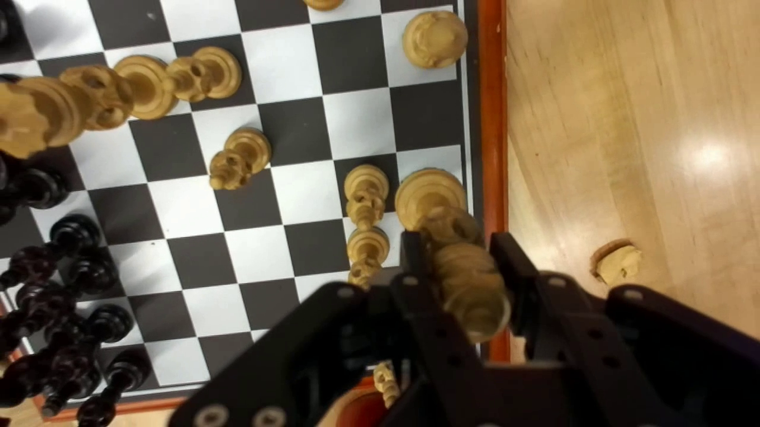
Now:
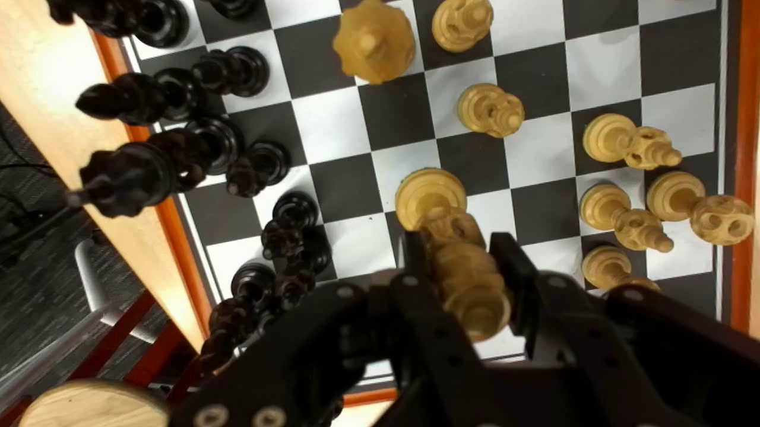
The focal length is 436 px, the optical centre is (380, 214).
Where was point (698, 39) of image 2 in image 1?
[443, 103]
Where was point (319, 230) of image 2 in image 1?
[102, 252]
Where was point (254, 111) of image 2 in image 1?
hidden
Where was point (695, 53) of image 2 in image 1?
[441, 117]
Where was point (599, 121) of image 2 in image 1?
[358, 172]
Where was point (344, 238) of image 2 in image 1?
[129, 260]
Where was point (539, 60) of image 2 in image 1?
[300, 111]
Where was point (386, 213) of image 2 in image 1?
[167, 240]
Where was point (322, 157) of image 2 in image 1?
[99, 184]
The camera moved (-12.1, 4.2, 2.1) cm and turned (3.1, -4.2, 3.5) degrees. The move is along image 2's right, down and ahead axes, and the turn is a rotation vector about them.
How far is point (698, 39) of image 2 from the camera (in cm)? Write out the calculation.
Match in image 1: (443, 103)
Lens distortion: small
With the camera's turn undone = (443, 103) rotated by (-3.1, 4.2, -3.5) degrees = (469, 122)
Parallax in x = 469 - 698 = -229 px
Pixels from centre = 469 - 380 = 89 px
Depth = (focal length · move right - pixels from centre · move ahead) / parallax = (436 · (-12.1) - 89 · 2.1) / (-229) = (-5275.6 - 186.9) / (-229) = -5462.5 / (-229) = 23.9 cm
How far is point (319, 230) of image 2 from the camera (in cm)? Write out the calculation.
Match in image 1: (102, 252)
Lens distortion: small
With the camera's turn undone = (102, 252) rotated by (-3.1, 4.2, -3.5) degrees = (147, 289)
Parallax in x = 147 - 319 = -172 px
Pixels from centre = 147 - 380 = -233 px
Depth = (focal length · move right - pixels from centre · move ahead) / parallax = (436 · (-12.1) - (-233) · 2.1) / (-172) = (-5275.6 - (-489.3)) / (-172) = -4786.3 / (-172) = 27.8 cm
